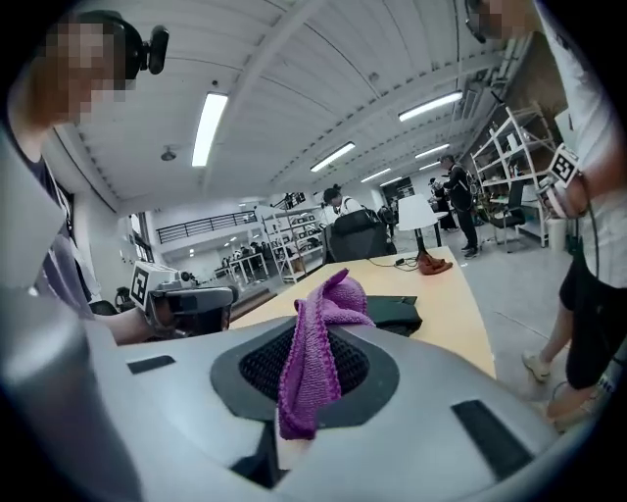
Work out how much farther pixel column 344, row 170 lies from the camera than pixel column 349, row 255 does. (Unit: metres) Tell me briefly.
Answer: 3.2 metres behind.
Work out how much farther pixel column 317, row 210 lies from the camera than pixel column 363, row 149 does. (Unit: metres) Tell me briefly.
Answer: 1.2 metres behind.
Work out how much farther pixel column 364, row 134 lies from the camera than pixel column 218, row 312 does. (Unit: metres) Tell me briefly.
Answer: 2.6 metres behind.
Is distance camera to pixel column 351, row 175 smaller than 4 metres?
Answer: No
